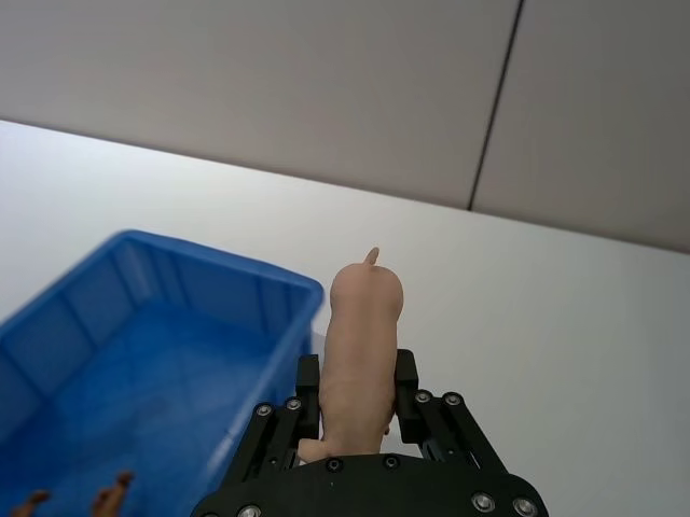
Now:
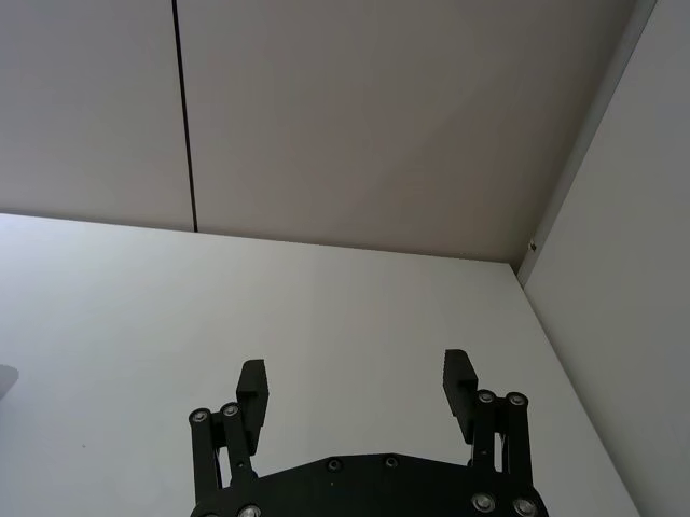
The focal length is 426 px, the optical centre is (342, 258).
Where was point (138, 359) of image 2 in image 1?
[451, 354]
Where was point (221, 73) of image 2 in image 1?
[569, 24]
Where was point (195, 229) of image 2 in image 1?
[469, 208]
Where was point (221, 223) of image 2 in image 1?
[503, 204]
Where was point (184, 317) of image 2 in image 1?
[488, 311]
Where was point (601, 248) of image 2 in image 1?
out of view
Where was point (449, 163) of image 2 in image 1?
out of view
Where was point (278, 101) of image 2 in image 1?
[637, 59]
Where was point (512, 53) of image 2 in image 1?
out of view
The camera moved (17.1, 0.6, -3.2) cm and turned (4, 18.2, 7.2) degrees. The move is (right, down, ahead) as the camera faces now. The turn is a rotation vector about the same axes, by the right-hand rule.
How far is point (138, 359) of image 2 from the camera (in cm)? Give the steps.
Same point in image 1: (451, 354)
Lens distortion: small
With the camera's turn undone = (451, 354) rotated by (-4, -18.2, -7.2) degrees = (327, 376)
Parallax in x = 327 - 138 = 189 px
Pixels from centre = 327 - 342 = -15 px
Depth = (focal length * move right - pixels from centre * move ahead) / parallax = (426 * 17.1 - (-15) * (-3.2)) / 189 = (7284.6 - 48) / 189 = 7236.6 / 189 = 38.3 cm
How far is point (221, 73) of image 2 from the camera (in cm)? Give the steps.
Same point in image 1: (569, 24)
Lens distortion: small
With the camera's turn undone = (569, 24) rotated by (-4, -18.2, -7.2) degrees = (387, 66)
Parallax in x = 387 - 221 = 166 px
Pixels from centre = 387 - 342 = 45 px
Depth = (focal length * move right - pixels from centre * move ahead) / parallax = (426 * 17.1 - 45 * (-3.2)) / 166 = (7284.6 - (-144)) / 166 = 7428.6 / 166 = 44.8 cm
